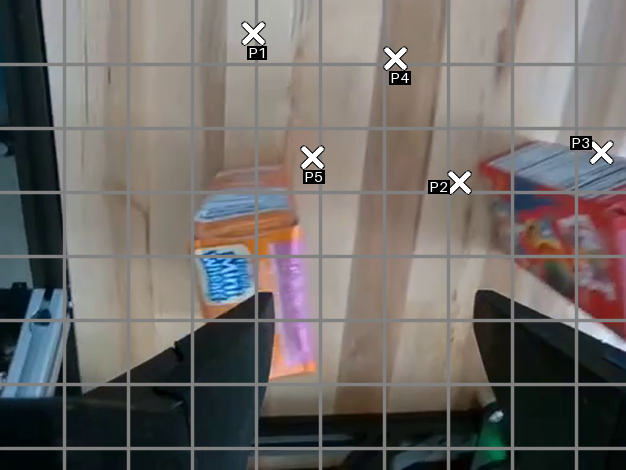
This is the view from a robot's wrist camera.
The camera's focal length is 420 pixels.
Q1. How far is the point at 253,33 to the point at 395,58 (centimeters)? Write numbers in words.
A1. Nine centimetres.

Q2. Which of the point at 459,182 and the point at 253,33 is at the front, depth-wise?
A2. The point at 253,33.

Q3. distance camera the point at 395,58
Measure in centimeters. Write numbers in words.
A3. Twenty-six centimetres.

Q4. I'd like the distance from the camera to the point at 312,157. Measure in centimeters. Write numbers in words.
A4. Twenty-seven centimetres.

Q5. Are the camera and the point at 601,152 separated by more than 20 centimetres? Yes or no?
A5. Yes.

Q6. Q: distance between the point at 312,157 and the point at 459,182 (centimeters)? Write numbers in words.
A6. Ten centimetres.

